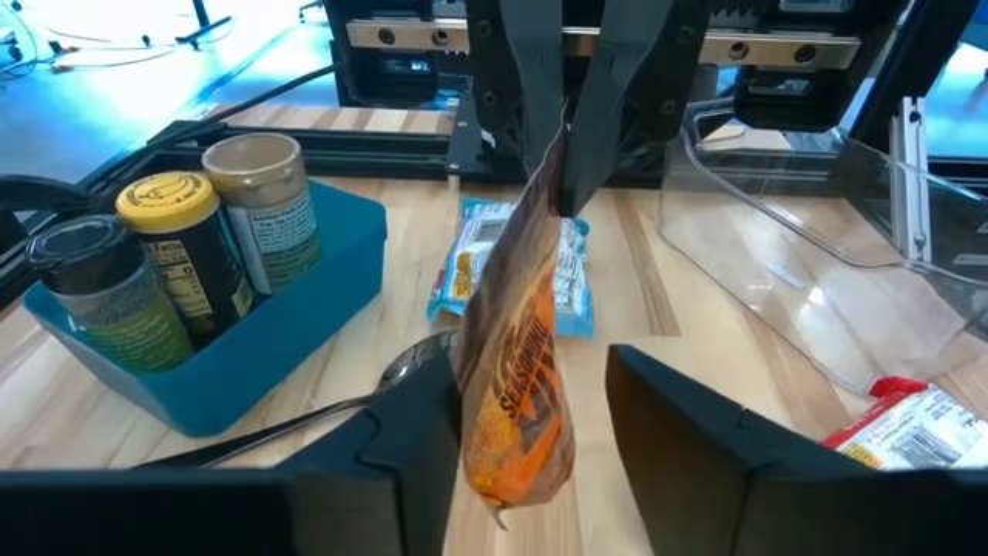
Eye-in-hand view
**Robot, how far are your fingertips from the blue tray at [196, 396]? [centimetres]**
Approximately 23 cm.

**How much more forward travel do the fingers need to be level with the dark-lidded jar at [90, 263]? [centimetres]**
14 cm.

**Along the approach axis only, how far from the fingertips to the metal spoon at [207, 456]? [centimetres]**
Looks like 13 cm.

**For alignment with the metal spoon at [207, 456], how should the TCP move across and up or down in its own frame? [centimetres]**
The sideways and vertical offset from the gripper's axis to the metal spoon at [207, 456] is 17 cm left and 13 cm down.

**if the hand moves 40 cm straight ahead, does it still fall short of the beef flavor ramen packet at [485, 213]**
no

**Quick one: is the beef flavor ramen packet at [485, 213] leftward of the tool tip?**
yes

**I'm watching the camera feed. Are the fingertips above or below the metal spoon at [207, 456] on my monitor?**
In the image, the fingertips are above the metal spoon at [207, 456].

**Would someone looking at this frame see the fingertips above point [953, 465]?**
Yes.

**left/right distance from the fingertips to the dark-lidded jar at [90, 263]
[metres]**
0.21 m left to line up with the dark-lidded jar at [90, 263].

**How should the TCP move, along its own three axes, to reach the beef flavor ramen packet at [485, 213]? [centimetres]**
The TCP reaches the beef flavor ramen packet at [485, 213] after a tool-frame translation of 2 cm left, 3 cm down and 31 cm forward.

